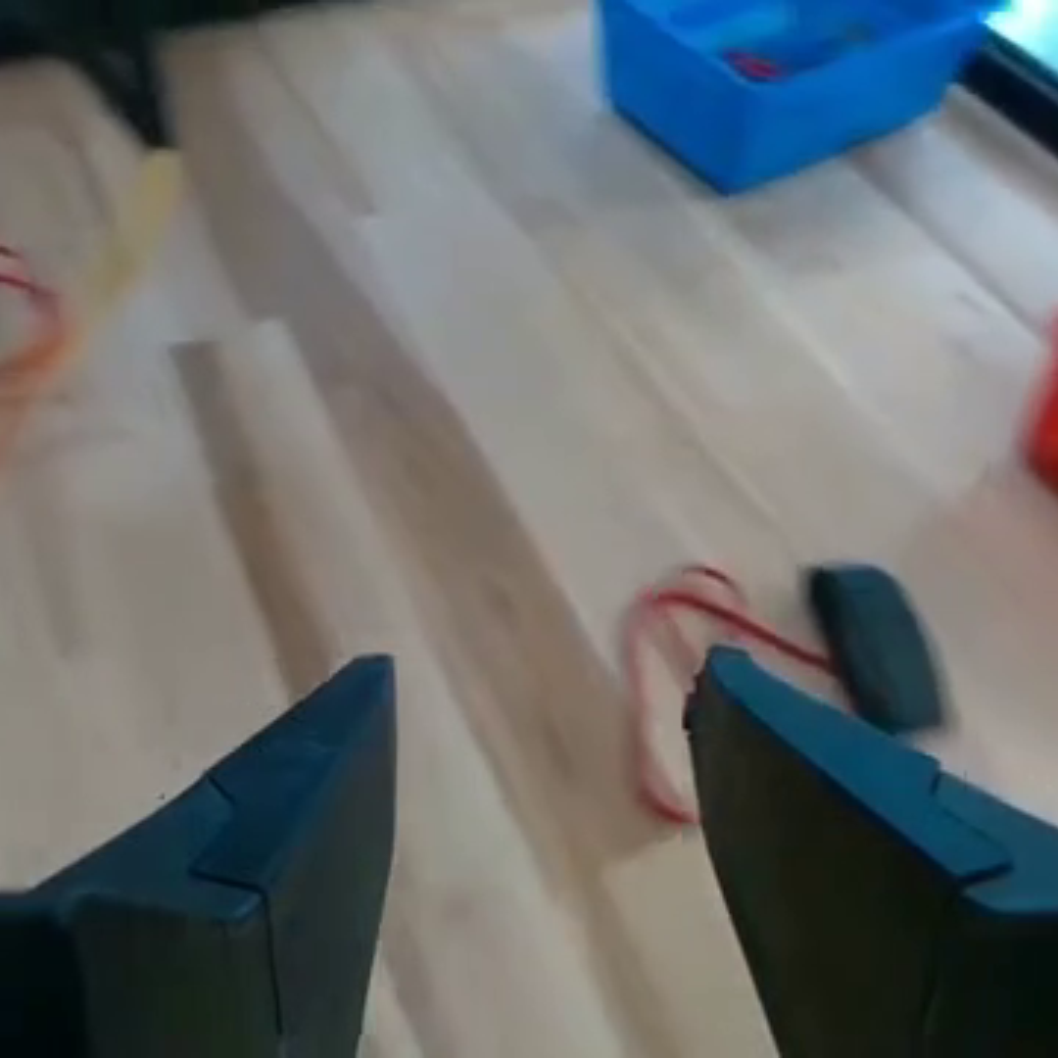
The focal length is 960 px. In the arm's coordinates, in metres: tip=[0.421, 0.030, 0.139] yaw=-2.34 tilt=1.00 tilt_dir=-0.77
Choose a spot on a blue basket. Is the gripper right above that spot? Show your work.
Blue basket: at (868, 57)
Going straight down, the gripper lands at: (506, 976)
Error right in the picture ≈ 0.147 m
Error up in the picture ≈ 0.326 m
Picture right, in the arm's axes = (cos(yaw), sin(yaw)) = (cos(-2.34), sin(-2.34)) = (-0.696, -0.718)
Picture up, in the arm's axes = (-sin(yaw), cos(yaw)) = (0.718, -0.696)
Move = error right × picture right + error up × picture up = 0.147 × (-0.696, -0.718) + 0.326 × (0.718, -0.696) = (0.132, -0.332) m
Target = tip + move = (0.421, 0.030) + (0.132, -0.332) = (0.553, -0.302) m
Length of the move = √(0.132² + (-0.332)²) = 0.357 m
Lined up (within 0.02 m)? 0.357 ≥ 0.02, so no
